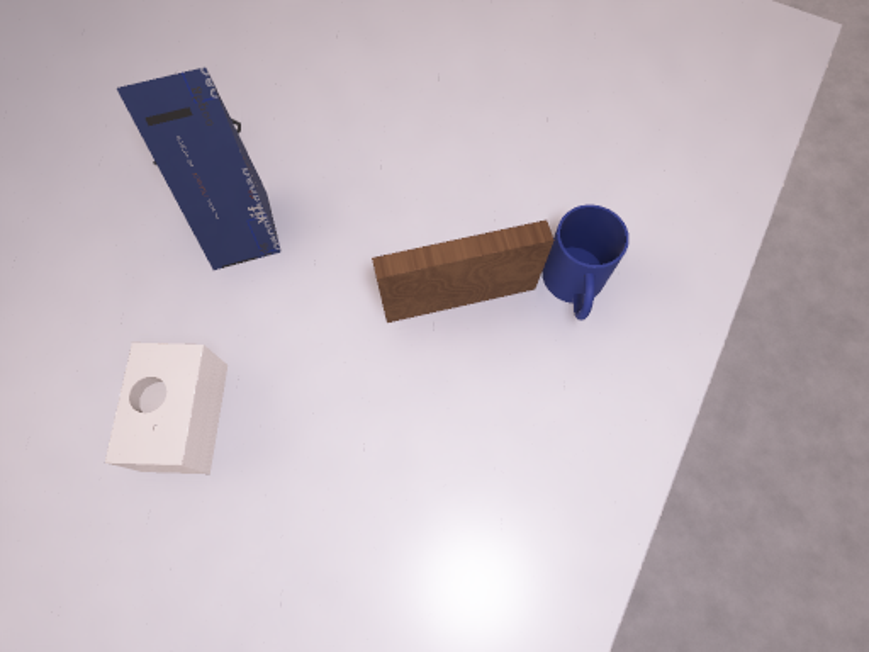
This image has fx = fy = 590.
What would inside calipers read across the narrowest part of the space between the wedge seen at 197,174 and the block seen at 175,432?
11cm
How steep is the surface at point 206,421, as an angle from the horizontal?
90 degrees
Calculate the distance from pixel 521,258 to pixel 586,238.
12cm
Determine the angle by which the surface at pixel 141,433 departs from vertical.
90 degrees
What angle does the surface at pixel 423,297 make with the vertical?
0 degrees
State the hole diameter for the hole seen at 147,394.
4cm
